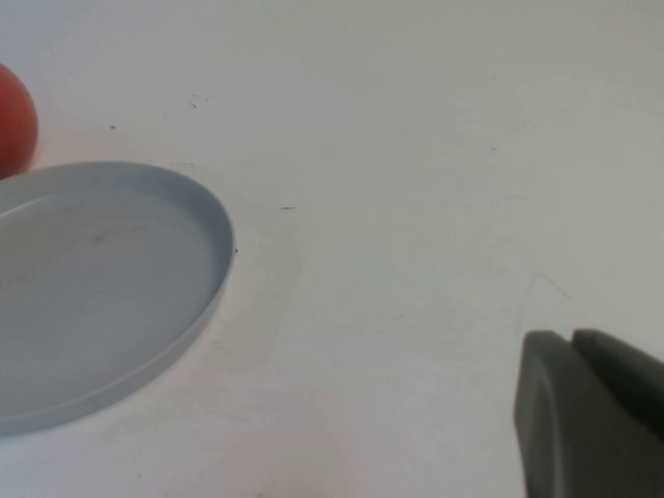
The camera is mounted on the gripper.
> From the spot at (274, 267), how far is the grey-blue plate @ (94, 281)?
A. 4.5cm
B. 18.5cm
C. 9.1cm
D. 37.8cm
C.
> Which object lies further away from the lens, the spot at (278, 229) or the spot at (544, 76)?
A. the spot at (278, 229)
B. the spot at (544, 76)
B.
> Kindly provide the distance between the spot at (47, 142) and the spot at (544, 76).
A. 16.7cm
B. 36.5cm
B.
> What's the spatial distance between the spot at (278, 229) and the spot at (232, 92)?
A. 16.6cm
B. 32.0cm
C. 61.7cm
A.
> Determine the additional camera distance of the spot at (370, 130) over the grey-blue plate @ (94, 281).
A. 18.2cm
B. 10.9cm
B.
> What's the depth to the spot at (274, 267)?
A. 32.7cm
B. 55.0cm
A.
